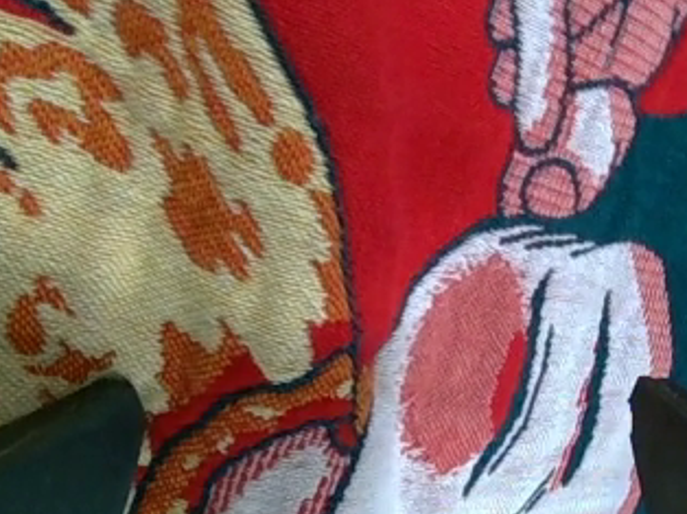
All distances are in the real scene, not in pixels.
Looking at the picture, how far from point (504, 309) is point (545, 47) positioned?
5.7 cm

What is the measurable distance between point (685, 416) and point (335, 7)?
8.5cm

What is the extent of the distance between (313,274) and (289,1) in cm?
4.8

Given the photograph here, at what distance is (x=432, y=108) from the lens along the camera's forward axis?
0.162 metres

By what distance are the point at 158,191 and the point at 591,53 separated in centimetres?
9.7

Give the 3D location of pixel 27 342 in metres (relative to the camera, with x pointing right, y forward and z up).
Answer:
(-0.048, 0.133, -0.013)

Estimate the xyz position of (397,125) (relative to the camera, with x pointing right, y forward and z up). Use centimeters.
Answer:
(1.0, 15.8, 2.4)

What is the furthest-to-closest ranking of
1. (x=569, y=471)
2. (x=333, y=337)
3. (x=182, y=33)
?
(x=569, y=471) → (x=333, y=337) → (x=182, y=33)

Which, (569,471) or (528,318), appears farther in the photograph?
(569,471)

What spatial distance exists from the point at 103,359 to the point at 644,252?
133mm

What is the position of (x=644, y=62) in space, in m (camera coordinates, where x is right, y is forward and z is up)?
(0.067, 0.188, 0.043)

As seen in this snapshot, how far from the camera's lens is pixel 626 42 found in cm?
18.4

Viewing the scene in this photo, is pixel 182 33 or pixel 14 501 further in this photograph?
pixel 182 33

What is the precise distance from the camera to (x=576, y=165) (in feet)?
0.613

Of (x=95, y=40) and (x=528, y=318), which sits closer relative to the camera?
(x=95, y=40)

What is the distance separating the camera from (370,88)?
6.02 inches

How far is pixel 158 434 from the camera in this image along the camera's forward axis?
0.149m

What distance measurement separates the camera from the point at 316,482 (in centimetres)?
17.3

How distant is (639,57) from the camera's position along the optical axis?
0.187 m

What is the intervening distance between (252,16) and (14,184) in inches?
1.74

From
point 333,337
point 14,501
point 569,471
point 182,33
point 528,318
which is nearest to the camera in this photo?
point 14,501

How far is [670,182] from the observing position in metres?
0.206

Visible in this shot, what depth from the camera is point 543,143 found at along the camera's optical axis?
180 mm
